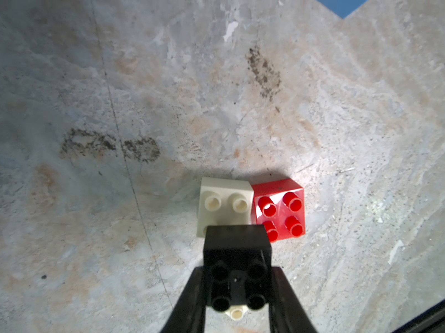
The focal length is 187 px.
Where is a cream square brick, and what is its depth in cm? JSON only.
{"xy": [223, 201], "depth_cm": 11.0}
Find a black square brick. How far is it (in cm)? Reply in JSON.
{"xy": [236, 254], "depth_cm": 8.4}
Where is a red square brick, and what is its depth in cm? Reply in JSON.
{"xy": [279, 210], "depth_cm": 11.7}
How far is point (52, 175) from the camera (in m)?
0.12
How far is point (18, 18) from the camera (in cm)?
9.7
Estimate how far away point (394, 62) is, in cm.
11.8
